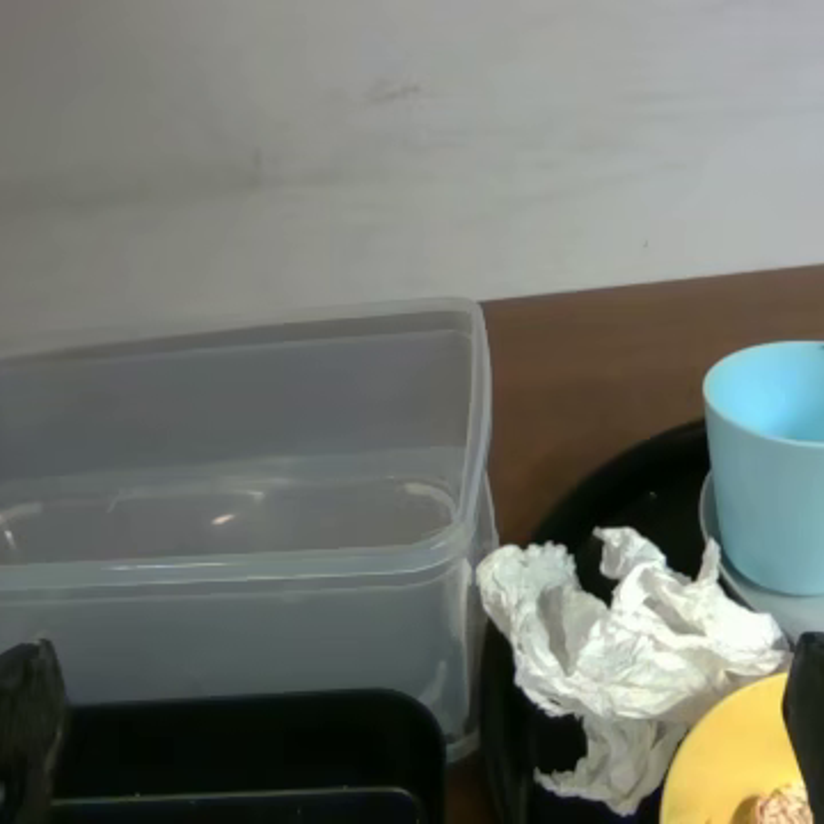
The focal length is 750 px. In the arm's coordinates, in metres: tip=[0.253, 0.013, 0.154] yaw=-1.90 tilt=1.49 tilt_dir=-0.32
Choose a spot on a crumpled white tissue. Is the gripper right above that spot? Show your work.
Crumpled white tissue: at (614, 653)
Where the gripper would land: below the image
Gap right in the image: about 0.047 m
Gap up in the image: about 0.105 m
Image right, in the arm's axes = (cos(yaw), sin(yaw)) = (cos(-1.90), sin(-1.90)) = (-0.323, -0.946)
Image up, in the arm's axes = (-sin(yaw), cos(yaw)) = (0.946, -0.323)
Move = gap right * image right + gap up * image up = 0.047 * (-0.323, -0.946) + 0.105 * (0.946, -0.323) = (0.084, -0.078) m
Target = tip + move = (0.253, 0.013) + (0.084, -0.078) = (0.337, -0.065) m
Length of the move = sqrt(0.084^2 + (-0.078)^2) = 0.115 m
Lined up (within 0.02 m)? 0.115 >= 0.02, so no
